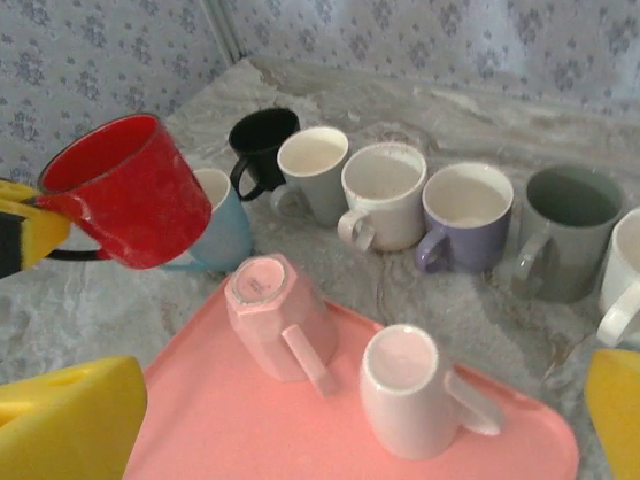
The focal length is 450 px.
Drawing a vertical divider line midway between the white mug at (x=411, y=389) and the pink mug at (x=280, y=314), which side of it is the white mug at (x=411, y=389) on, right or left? Right
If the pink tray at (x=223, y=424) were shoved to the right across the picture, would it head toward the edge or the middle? The middle
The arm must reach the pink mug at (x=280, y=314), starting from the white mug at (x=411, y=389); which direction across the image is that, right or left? Left
